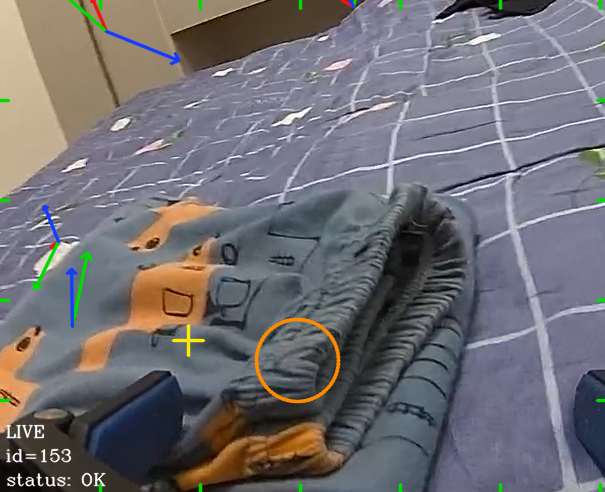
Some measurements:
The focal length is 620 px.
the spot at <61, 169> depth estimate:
34 in
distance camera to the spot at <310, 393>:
6 in
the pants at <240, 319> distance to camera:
8 in
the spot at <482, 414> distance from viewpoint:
6 in
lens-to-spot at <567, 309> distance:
7 in
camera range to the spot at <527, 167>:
12 in
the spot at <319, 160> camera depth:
16 in
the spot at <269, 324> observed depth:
8 in
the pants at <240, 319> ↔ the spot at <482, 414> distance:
3 in
